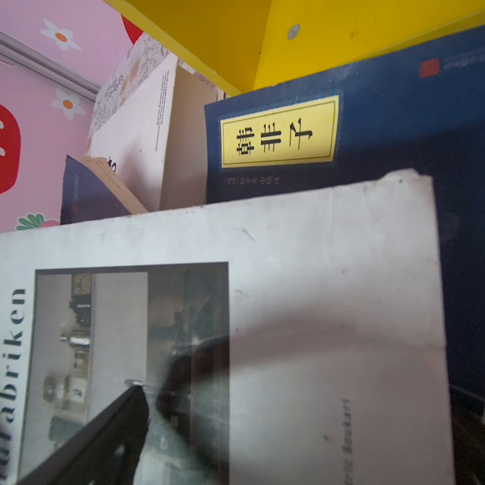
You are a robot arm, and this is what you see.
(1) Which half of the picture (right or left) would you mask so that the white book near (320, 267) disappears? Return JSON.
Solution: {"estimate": "right"}
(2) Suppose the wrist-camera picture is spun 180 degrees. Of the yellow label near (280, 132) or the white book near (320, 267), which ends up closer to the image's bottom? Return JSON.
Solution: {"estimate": "the yellow label"}
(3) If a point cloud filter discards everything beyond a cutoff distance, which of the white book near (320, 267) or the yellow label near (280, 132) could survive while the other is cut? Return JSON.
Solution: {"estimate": "the white book"}
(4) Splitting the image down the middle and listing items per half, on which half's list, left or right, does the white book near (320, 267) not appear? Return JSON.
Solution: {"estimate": "left"}
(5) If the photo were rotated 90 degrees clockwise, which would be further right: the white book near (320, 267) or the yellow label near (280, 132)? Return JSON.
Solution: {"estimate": "the yellow label"}
